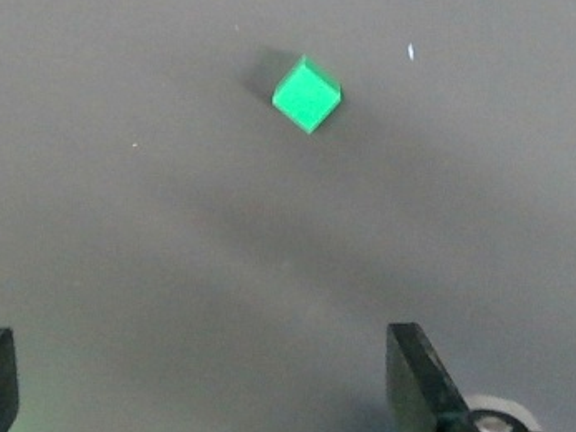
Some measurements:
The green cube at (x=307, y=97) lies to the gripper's right.
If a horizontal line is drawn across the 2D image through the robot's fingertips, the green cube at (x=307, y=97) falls above it.
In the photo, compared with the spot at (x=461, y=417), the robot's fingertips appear higher.
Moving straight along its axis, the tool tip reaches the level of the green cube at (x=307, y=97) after 32 cm.
